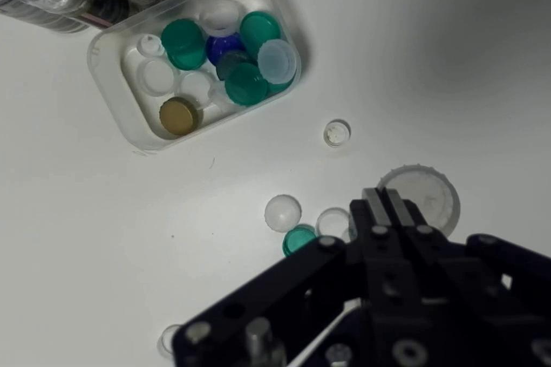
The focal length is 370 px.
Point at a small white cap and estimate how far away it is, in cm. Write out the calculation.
Pixel: (337, 133)
Edges: (323, 133), (351, 133)
Size in the image = 351 - 323 = 28 px
Actual size: about 2.9 cm
Depth = focal length * actual size / size in the image = 370 * 2.9 / 28 = 38.3 cm
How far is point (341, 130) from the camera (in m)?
0.397
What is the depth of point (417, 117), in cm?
39.4
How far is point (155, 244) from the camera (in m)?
0.418
